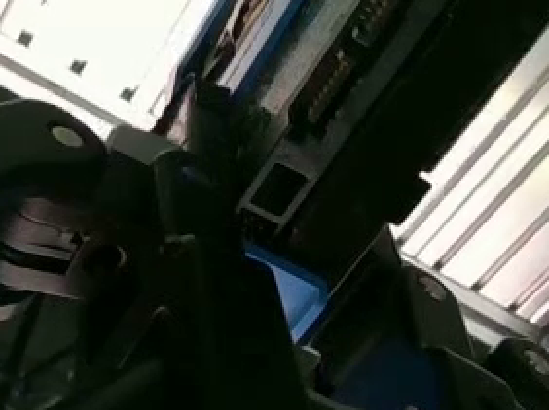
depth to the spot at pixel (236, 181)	5.1in.
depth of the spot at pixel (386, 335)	4.9in.
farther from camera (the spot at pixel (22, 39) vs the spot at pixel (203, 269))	The spot at pixel (22, 39).
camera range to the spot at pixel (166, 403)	3.3in.
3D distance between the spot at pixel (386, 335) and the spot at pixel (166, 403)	2.0in.
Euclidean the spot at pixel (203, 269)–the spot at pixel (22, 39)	18.5in.
